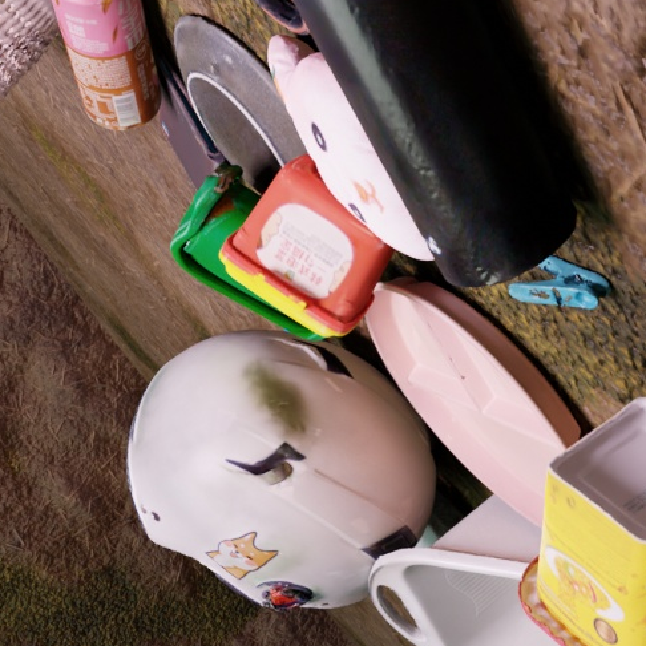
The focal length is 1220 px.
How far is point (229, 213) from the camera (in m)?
0.798
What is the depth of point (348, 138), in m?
0.624
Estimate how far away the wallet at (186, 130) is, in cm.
96.1
